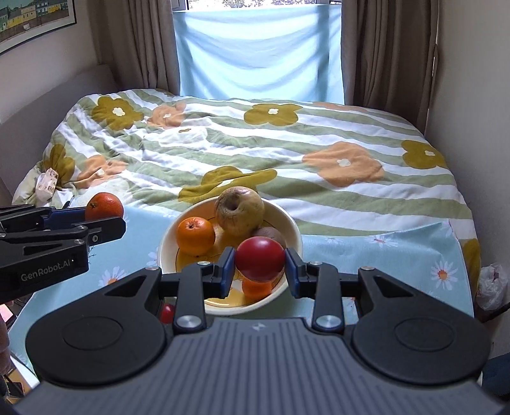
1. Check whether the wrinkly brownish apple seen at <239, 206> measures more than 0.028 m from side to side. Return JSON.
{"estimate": true}
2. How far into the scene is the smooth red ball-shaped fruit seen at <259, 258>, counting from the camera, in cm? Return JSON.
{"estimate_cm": 12.5}
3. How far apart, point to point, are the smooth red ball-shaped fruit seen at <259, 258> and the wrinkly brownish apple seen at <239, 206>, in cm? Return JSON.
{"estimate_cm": 19.7}
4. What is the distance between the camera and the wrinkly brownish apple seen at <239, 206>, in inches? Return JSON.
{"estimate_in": 12.6}
